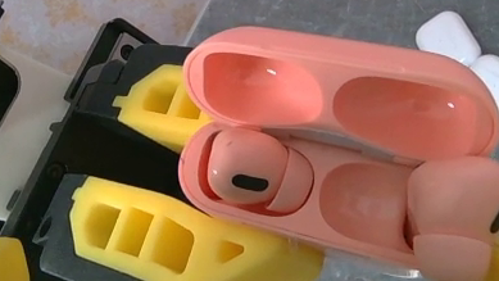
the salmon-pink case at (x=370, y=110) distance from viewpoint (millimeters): 96
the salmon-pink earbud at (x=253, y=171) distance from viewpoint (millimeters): 95
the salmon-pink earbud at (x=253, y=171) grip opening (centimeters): 1.4
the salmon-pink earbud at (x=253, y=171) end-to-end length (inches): 0.8
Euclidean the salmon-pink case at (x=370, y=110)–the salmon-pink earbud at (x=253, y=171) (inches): 1.0
